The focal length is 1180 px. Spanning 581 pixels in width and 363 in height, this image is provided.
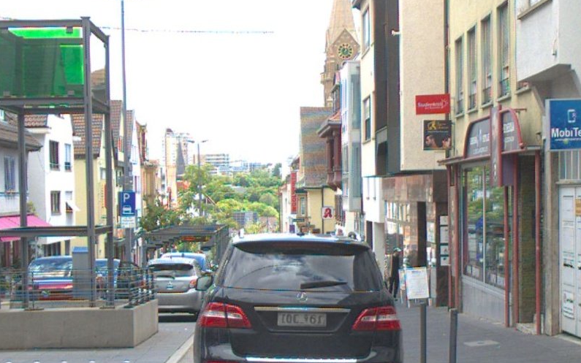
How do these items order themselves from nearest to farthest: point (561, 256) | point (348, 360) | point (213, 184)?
1. point (348, 360)
2. point (561, 256)
3. point (213, 184)

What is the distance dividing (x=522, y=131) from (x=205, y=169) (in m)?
50.3

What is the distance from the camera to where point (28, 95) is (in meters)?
20.8

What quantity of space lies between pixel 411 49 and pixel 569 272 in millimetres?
14746

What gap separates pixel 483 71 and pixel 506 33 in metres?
1.92

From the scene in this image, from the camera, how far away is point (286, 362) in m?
9.75

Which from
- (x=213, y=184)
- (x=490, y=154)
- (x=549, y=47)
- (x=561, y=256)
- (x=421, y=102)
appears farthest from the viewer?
(x=213, y=184)

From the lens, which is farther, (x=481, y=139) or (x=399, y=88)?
(x=399, y=88)

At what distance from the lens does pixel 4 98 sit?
819 inches

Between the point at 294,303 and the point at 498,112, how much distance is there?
13.1 m

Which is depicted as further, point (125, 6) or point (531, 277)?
point (125, 6)

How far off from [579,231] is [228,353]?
1004 cm

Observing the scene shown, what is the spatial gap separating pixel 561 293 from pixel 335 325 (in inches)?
402

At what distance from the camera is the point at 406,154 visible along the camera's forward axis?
108ft

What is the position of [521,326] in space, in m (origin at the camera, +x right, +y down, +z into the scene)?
(4.29, 2.57, 21.80)

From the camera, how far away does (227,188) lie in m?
70.9

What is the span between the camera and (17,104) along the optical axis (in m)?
20.8

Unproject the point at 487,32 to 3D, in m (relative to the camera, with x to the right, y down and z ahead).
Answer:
(4.22, -3.03, 25.40)

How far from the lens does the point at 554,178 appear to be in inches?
770

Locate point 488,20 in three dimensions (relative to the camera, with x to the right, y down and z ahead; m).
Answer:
(4.21, -3.26, 25.29)

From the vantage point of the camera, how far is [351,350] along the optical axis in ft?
33.0

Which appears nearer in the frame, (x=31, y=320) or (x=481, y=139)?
(x=31, y=320)

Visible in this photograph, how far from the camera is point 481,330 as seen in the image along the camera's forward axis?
2230 centimetres
